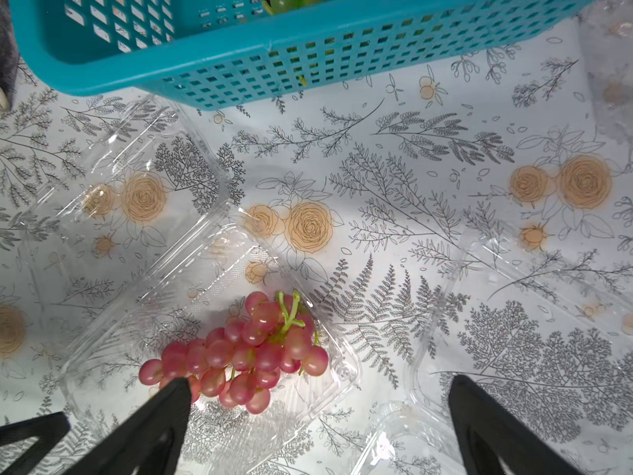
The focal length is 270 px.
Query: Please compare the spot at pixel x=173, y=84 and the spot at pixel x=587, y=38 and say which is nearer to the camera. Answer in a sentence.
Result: Between the spot at pixel x=173, y=84 and the spot at pixel x=587, y=38, the lens is nearest to the spot at pixel x=173, y=84.
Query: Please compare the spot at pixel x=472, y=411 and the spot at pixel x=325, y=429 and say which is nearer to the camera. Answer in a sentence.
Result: Between the spot at pixel x=472, y=411 and the spot at pixel x=325, y=429, the lens is nearest to the spot at pixel x=472, y=411.
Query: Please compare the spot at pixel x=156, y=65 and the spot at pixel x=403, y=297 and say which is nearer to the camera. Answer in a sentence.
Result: Between the spot at pixel x=156, y=65 and the spot at pixel x=403, y=297, the lens is nearest to the spot at pixel x=156, y=65.
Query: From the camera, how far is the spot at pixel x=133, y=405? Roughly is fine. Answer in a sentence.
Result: The z-distance from the camera to the spot at pixel x=133, y=405 is 23 cm.
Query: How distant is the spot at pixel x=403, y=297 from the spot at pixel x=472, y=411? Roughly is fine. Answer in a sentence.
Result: The spot at pixel x=472, y=411 and the spot at pixel x=403, y=297 sit about 13 cm from each other.
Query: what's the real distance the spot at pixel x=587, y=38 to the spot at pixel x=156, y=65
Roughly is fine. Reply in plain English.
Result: Straight-line distance, the spot at pixel x=587, y=38 to the spot at pixel x=156, y=65: 31 cm.
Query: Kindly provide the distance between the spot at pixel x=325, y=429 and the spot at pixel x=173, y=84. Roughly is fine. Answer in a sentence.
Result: As the crow flies, the spot at pixel x=325, y=429 to the spot at pixel x=173, y=84 is 26 cm.
